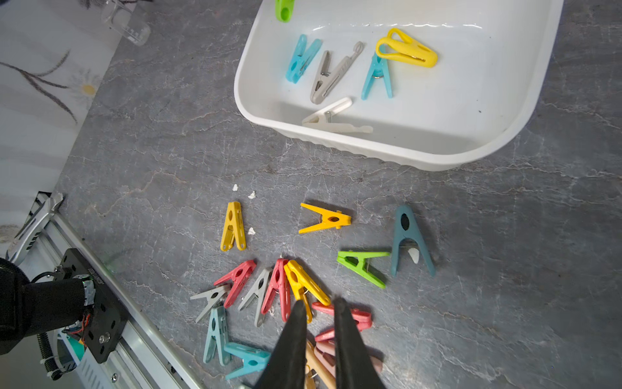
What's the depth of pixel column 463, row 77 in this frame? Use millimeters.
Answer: 203 mm.
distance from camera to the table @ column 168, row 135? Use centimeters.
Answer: 35.8 cm.
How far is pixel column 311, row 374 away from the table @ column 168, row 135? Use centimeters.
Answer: 37.2 cm.
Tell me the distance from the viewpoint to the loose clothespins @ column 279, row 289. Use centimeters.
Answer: 22.3 cm.
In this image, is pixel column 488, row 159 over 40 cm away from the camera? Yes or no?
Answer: No.
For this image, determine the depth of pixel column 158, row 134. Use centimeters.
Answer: 36.9 cm.
